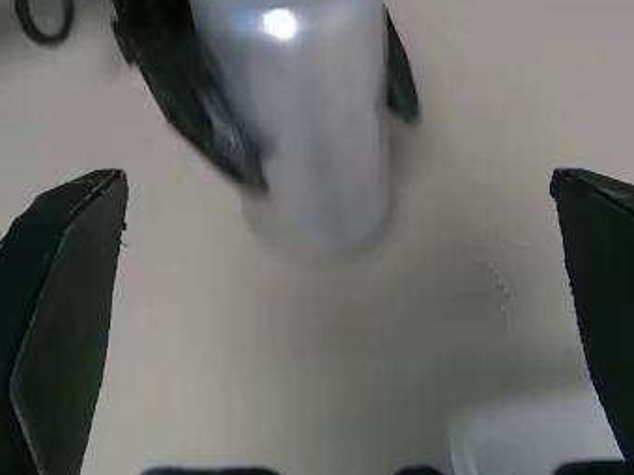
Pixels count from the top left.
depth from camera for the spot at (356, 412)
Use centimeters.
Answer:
25.2 cm
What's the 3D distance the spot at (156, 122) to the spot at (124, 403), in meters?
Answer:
0.147 m
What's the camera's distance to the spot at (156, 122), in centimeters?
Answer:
35.4 cm
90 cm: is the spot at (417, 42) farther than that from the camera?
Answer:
No
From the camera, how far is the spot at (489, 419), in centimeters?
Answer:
24.6 cm
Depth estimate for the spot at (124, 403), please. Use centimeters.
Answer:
26.2 cm
